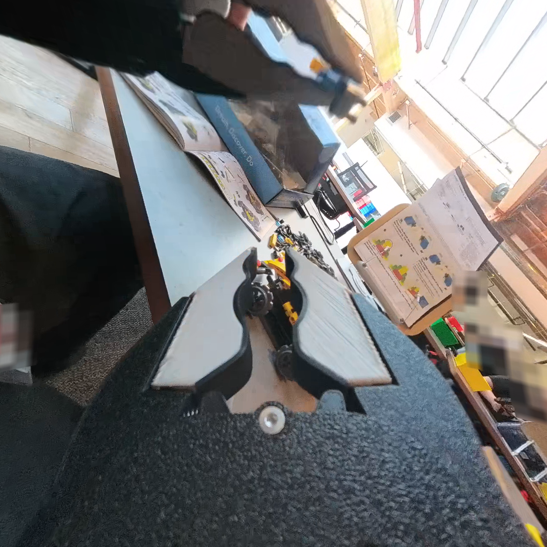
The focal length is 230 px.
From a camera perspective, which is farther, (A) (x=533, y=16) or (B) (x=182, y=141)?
(A) (x=533, y=16)

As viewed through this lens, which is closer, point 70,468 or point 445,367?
point 70,468

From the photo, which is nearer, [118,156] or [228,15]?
[228,15]

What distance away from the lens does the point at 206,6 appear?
135mm

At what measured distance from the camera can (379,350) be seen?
0.073 metres

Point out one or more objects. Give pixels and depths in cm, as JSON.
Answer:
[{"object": "dark blue box", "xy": [266, 154], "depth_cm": 50.8}, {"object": "grey table", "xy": [177, 207], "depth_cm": 27.3}, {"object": "open instruction booklet", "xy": [201, 142], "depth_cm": 39.0}]

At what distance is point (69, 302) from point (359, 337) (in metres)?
0.345

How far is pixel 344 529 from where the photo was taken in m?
0.038

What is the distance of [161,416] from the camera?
0.056m

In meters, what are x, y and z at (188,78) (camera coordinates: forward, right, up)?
(0.137, -0.051, 0.117)

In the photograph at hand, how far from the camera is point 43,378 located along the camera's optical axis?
1.939 feet

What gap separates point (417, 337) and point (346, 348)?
1.964m

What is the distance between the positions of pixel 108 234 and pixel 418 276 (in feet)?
2.371

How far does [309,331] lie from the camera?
0.260 feet

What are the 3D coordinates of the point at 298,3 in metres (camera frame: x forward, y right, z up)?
(0.113, 0.012, 0.133)

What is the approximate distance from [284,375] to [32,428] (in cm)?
20.5

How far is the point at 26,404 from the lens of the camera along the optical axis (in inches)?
6.99

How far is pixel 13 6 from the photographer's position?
0.135 metres
